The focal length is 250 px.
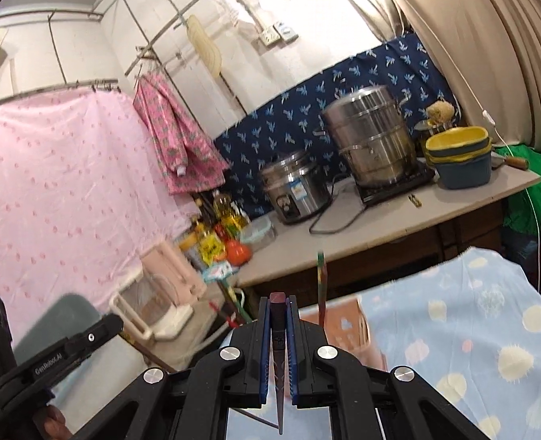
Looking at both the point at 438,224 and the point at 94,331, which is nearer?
the point at 94,331

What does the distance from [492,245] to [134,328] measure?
1233 mm

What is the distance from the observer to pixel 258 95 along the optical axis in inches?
47.29

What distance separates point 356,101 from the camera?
67.3 centimetres

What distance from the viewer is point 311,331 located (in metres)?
0.089

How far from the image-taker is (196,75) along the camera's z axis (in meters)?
1.221

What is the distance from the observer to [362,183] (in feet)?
2.760

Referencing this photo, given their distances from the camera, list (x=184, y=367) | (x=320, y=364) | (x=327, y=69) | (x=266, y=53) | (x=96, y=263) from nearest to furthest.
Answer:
(x=320, y=364) → (x=184, y=367) → (x=96, y=263) → (x=327, y=69) → (x=266, y=53)

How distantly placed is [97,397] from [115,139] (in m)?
1.113

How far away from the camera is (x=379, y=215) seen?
720mm

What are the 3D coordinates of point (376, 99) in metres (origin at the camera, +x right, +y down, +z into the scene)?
(0.326, -0.387, 0.662)

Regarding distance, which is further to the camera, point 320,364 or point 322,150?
point 322,150

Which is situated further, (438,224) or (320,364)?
(438,224)

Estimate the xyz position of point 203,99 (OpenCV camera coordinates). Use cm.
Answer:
(-38.8, -70.3, 128.0)

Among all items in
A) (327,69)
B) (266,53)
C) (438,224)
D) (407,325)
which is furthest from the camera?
(266,53)

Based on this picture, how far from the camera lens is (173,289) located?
30.25 inches

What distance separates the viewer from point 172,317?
2.301 feet

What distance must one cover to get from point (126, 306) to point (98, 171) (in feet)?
2.064

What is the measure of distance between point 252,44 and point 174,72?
1.678 ft

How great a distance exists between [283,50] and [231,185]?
80.1cm

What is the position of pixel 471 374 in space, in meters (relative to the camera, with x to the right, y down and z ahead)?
(0.280, 0.206, 0.206)

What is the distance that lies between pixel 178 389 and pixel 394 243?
774 millimetres

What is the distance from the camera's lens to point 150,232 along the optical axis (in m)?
1.052
